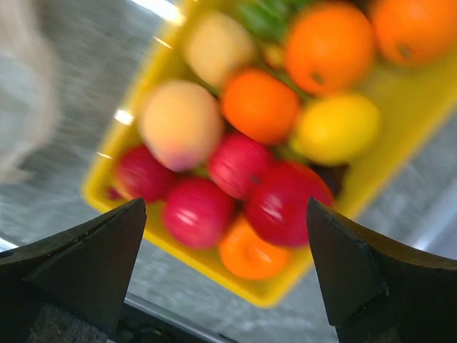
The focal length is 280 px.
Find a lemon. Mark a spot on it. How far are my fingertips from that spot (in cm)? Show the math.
Where the fingertips would meet: at (224, 205), depth ≈ 14.9 cm
Lemon: at (335, 127), depth ≈ 24.6 cm
Ahead = object depth - fingertip depth = 24.6 - 14.9 = 9.7 cm
Right of the fingertips ≈ 9.5 cm
Down from the fingertips ≈ -5.6 cm
Straight-line distance = sqrt(ahead^2 + right^2 + down^2) = sqrt(9.7^2 + 9.5^2 + (-5.6)^2) = 14.7 cm
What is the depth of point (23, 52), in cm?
31.9
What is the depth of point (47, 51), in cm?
31.6
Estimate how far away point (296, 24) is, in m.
0.238
